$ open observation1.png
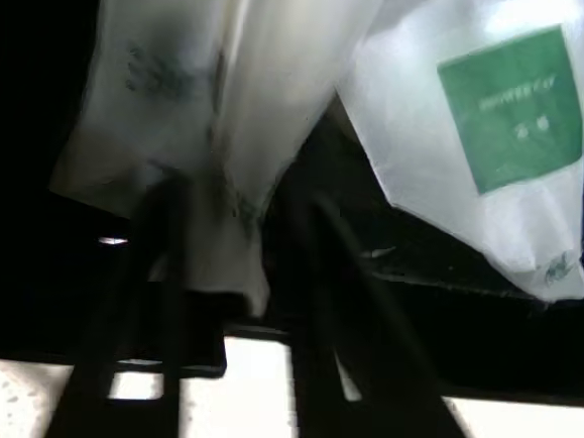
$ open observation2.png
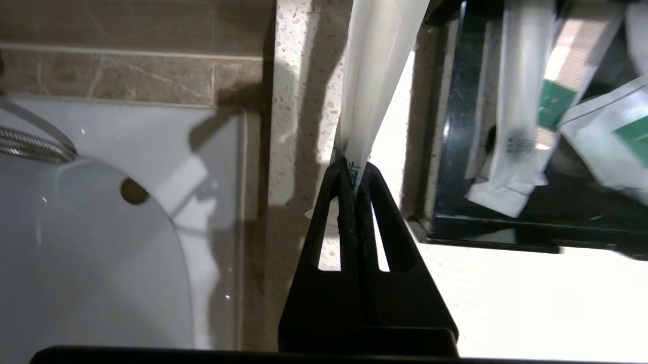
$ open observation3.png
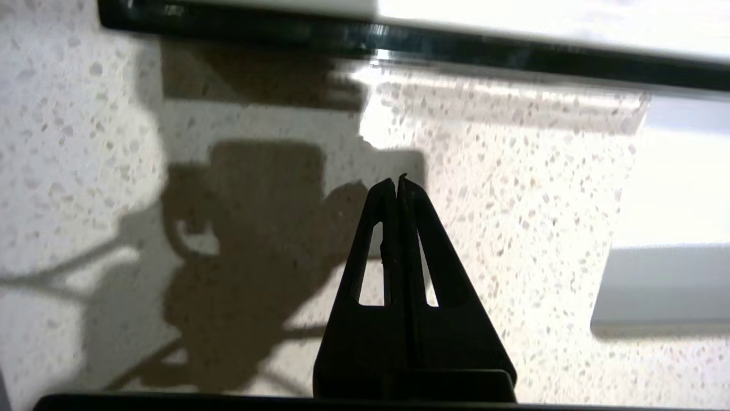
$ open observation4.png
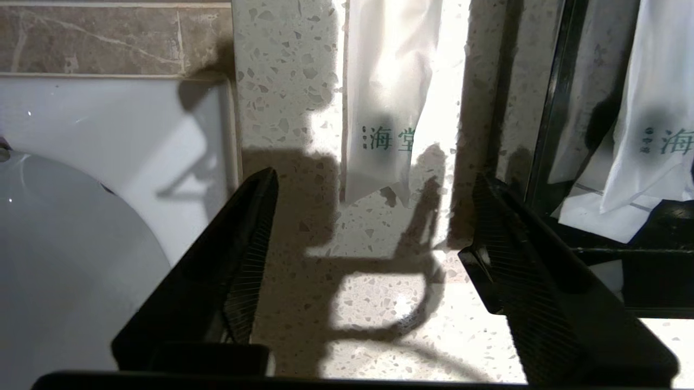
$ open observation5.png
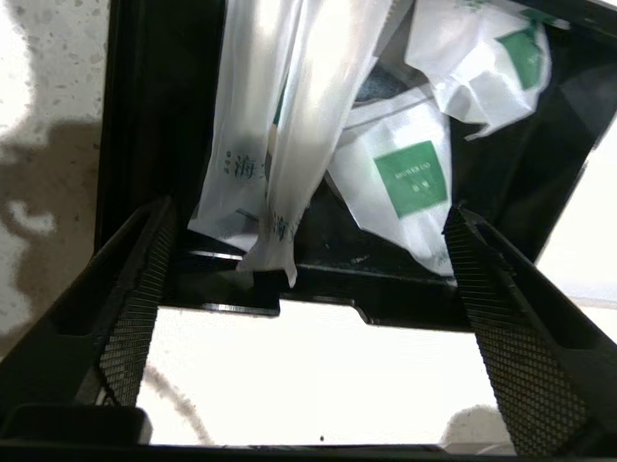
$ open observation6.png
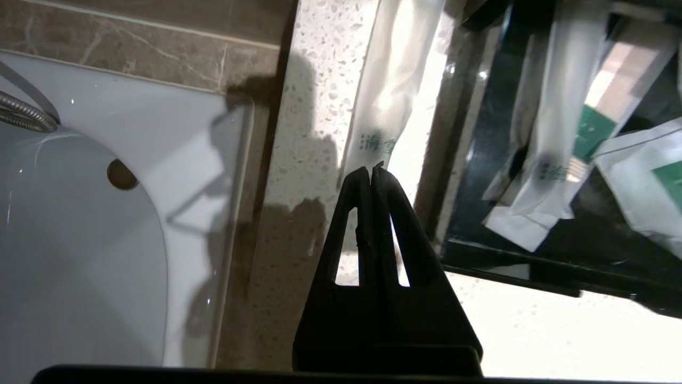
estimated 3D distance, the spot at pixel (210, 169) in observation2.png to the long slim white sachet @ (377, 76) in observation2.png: 41 centimetres
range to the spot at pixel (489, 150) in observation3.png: 18 centimetres
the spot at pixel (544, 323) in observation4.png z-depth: 8 centimetres
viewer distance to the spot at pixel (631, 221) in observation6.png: 22 centimetres
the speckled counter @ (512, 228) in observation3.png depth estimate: 20 centimetres
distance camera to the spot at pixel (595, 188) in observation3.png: 20 centimetres
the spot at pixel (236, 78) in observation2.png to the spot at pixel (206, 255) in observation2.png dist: 27 centimetres
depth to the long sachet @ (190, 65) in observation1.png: 14 centimetres
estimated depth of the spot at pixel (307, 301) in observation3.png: 19 centimetres
